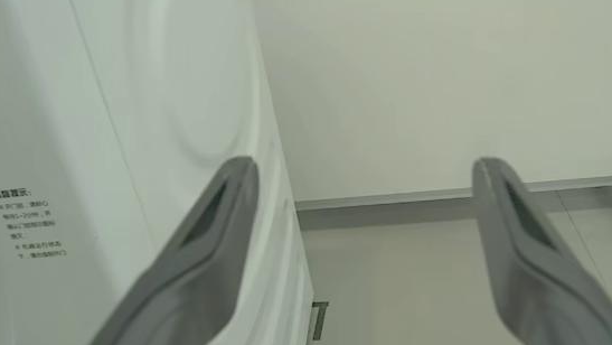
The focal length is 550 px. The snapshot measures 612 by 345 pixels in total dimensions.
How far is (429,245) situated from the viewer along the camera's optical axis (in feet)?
3.27

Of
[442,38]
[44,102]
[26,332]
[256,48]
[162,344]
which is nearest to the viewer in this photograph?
[162,344]

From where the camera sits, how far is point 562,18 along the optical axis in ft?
2.76

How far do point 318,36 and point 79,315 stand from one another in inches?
26.28

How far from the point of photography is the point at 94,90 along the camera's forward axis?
329 millimetres

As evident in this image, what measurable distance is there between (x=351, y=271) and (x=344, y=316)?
0.11 meters

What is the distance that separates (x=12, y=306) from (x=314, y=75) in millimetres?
675

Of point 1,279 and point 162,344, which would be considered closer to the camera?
point 162,344

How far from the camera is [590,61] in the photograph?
2.837 ft

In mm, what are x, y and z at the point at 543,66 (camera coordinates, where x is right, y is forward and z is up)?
(394, 879, 175)

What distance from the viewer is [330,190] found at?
1.03 meters

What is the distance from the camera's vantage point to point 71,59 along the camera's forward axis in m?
0.31

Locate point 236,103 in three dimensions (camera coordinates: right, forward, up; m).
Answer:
(-0.072, 0.596, 0.074)

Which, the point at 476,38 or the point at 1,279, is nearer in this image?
the point at 1,279

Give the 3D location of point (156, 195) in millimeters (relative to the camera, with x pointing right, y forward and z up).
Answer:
(-102, 390, -16)

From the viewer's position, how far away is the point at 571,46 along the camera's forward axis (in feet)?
2.82

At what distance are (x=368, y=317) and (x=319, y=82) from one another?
1.310 ft

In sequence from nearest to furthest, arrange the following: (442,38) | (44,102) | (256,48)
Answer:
(44,102) → (256,48) → (442,38)

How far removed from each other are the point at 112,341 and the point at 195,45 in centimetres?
45.4

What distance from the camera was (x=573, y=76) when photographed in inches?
34.59

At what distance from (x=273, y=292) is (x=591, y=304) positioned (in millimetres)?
604

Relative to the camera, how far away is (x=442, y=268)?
93.2cm
